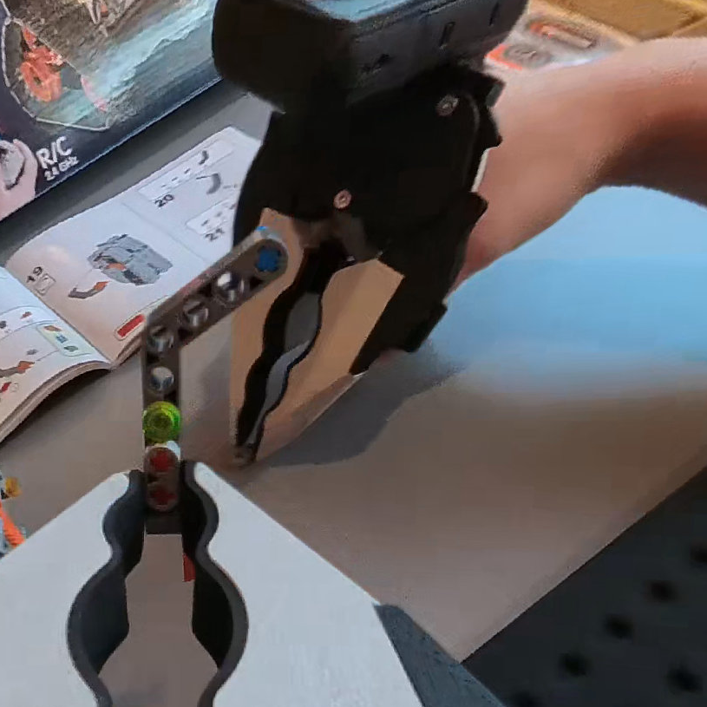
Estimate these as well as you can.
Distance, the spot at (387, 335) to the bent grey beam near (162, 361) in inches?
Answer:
6.4 inches
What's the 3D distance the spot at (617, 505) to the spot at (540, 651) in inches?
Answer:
3.4 inches
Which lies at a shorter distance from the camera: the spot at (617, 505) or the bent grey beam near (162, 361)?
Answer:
The bent grey beam near (162, 361)
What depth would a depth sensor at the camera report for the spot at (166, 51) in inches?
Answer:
19.2 inches
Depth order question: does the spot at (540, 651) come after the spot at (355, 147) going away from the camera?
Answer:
No
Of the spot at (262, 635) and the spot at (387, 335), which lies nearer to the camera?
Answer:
The spot at (262, 635)
